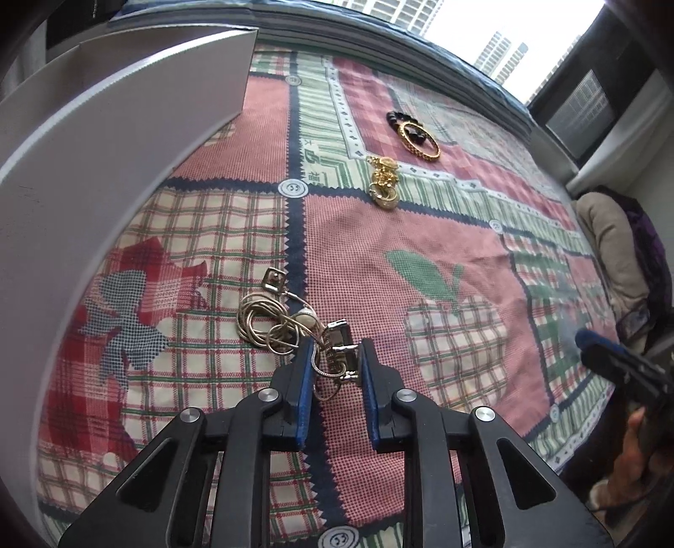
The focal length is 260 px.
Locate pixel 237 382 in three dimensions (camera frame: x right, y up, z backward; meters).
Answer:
(-0.050, -0.053, -0.119)

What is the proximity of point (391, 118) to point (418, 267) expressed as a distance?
0.777ft

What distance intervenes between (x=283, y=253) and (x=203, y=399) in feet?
0.325

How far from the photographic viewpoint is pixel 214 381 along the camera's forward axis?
0.115 meters

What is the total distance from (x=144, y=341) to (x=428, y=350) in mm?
176

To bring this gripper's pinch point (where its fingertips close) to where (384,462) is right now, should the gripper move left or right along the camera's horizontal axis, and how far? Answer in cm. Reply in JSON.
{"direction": "right", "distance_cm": 2.8}

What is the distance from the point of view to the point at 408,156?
10.97 inches

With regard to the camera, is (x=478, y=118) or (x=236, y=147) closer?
(x=236, y=147)

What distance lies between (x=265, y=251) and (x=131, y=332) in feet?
0.318

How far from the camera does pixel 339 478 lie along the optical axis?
0.109 meters

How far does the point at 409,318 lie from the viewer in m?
0.172

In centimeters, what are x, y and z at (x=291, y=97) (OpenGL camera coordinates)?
(-5.4, 22.9, -26.6)

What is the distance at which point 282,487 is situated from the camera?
3.88 inches

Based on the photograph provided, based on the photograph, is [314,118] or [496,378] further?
[314,118]

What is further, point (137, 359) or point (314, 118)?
point (314, 118)

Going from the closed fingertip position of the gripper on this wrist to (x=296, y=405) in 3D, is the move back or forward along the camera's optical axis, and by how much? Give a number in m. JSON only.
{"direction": "back", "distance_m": 0.057}

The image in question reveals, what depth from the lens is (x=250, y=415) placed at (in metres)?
0.068

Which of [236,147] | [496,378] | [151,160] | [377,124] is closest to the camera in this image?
[151,160]

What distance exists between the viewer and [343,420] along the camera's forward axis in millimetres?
128

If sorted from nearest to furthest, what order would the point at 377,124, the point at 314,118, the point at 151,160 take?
the point at 151,160
the point at 314,118
the point at 377,124

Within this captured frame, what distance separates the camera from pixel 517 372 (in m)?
0.183

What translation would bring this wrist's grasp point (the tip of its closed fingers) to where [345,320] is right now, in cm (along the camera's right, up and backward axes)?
(0.6, 1.0, -2.6)

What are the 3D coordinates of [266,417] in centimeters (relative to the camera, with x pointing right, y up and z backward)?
(-2.1, -4.3, -7.1)

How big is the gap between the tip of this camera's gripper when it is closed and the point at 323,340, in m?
0.011

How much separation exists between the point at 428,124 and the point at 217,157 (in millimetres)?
346

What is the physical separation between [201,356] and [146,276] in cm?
6.0

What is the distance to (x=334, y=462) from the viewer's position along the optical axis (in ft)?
0.373
